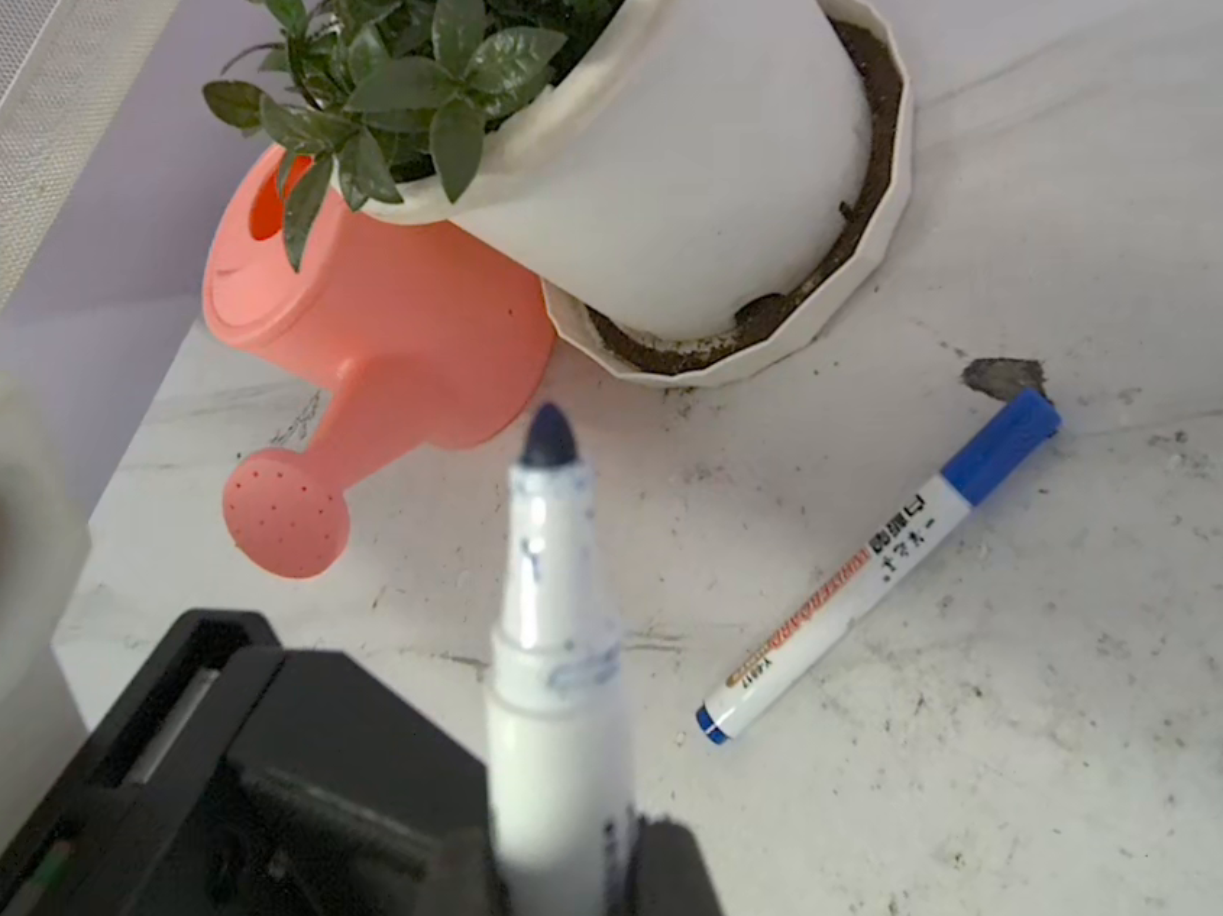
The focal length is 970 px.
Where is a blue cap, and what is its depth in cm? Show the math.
Pixel: (1023, 426)
Edge pixels: (955, 489), (1048, 402)
Size in the image = sqrt((1048 - 955)**2 + (489 - 402)**2) = 127 px
Physical size ~ 3.4 cm
Depth = focal length * physical size / size in the image = 970 * 3.4 / 127 = 26.0 cm
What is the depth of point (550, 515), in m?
0.081
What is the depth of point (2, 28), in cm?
55.2
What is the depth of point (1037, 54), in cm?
33.0
